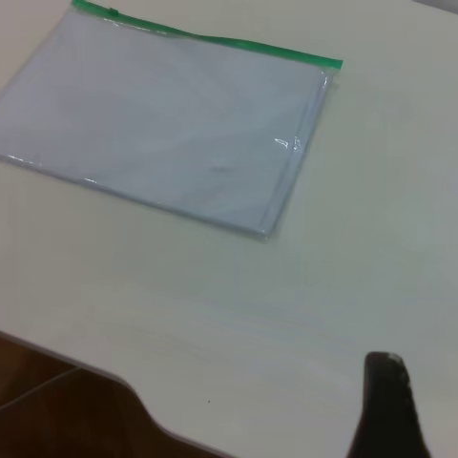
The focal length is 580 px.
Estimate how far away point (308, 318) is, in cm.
49.3
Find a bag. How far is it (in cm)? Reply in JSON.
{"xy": [170, 133], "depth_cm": 58.5}
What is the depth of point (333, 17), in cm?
69.2
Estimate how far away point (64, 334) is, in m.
0.471
